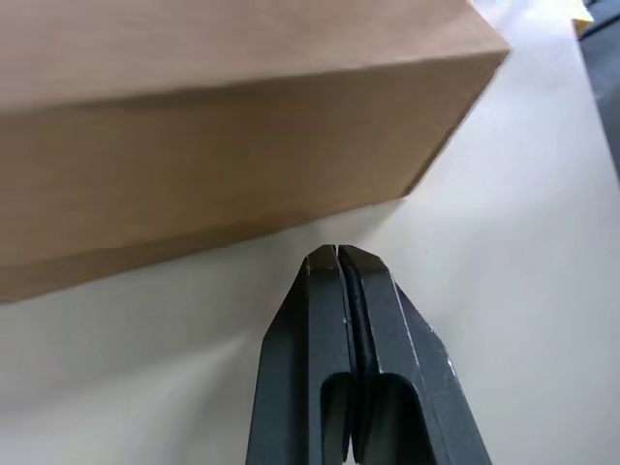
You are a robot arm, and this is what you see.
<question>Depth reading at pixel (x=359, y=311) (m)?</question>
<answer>Approximately 0.067 meters</answer>
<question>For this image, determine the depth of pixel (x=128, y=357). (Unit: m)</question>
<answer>Approximately 0.089 meters</answer>
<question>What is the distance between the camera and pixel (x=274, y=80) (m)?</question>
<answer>Approximately 0.060 meters</answer>
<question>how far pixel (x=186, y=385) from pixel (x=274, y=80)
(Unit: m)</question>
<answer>Approximately 0.069 meters</answer>
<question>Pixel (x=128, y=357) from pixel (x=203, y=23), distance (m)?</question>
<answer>Approximately 0.073 meters</answer>
